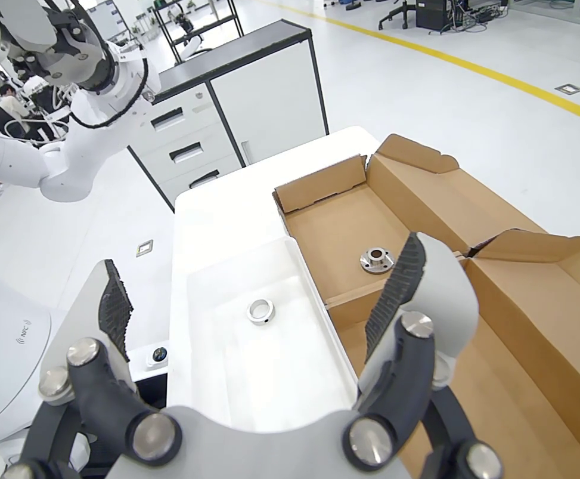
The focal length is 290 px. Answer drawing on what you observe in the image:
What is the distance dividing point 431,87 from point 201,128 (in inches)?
82.60

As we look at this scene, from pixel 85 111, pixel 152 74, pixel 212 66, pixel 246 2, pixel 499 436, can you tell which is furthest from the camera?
pixel 246 2

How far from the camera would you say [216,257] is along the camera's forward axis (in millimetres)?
637

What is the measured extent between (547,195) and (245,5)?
601.4cm

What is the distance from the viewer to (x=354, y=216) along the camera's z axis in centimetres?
61.1

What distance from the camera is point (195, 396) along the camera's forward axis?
426 millimetres

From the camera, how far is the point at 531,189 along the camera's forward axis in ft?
4.704

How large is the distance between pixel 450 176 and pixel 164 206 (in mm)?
1998

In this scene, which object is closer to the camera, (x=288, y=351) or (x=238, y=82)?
(x=288, y=351)

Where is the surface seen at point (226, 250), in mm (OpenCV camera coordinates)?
(-153, 24, 646)

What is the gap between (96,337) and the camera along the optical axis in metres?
0.078

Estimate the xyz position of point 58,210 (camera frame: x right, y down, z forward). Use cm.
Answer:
(-228.3, -28.2, 260.8)

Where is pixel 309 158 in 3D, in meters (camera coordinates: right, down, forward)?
(0.043, -0.225, 0.805)

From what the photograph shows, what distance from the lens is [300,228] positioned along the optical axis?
2.048 ft

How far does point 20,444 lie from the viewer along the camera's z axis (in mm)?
358

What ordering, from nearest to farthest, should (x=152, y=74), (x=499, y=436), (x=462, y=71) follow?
(x=499, y=436)
(x=152, y=74)
(x=462, y=71)

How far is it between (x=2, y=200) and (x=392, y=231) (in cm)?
467.2

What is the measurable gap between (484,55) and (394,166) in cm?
270.2

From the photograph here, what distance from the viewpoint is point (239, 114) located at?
3.324 ft

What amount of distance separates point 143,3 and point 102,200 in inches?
189.68

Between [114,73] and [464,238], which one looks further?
[464,238]

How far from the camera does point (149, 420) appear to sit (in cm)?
5.4
